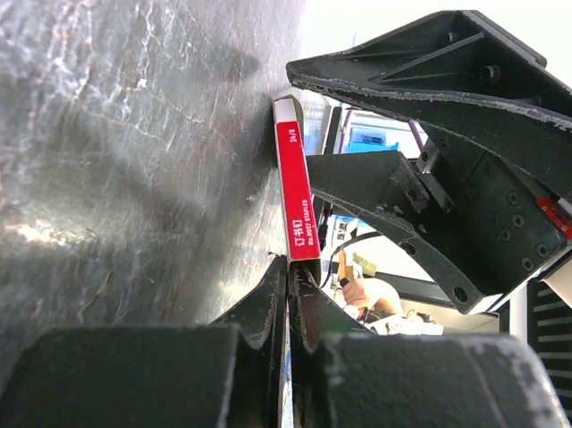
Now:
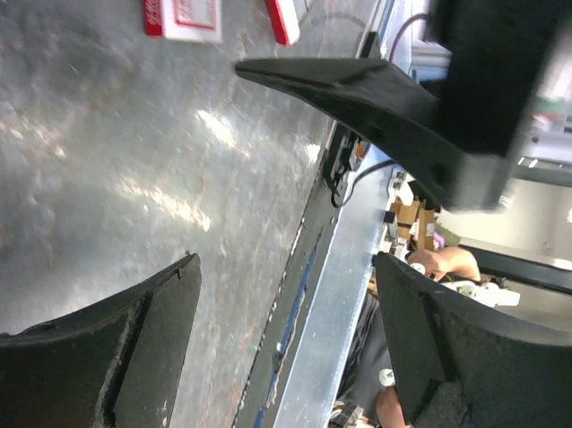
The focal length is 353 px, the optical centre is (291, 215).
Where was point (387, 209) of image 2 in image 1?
[333, 259]
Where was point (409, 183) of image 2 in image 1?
[351, 233]
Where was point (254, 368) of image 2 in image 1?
out of view
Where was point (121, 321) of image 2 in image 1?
on the gripper
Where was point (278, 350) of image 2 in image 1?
out of view
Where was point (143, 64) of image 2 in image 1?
[207, 232]
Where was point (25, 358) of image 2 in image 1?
on the gripper
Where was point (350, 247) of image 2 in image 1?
hidden
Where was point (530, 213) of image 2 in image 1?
hidden
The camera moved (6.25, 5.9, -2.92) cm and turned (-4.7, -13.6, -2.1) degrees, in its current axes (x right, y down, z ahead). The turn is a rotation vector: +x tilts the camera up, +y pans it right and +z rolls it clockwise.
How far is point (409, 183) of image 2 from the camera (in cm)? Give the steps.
Same point in image 1: (351, 233)
Lens distortion: small
Without the rotation = (351, 233) rotated by (4.7, 13.6, 2.1) degrees = (442, 208)
Disparity in x = 442 - 409 = 33 px
Pixels from centre = 442 - 291 = 151 px
Depth = (focal length * move right - pixels from centre * move ahead) / disparity = (353 * 6.25 - 151 * (-2.92)) / 33 = (2206.25 - (-440.92)) / 33 = 2647.17 / 33 = 80.2 cm
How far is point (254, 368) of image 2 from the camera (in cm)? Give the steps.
Same point in image 1: out of view, so can't triangulate
Depth: about 33.3 cm
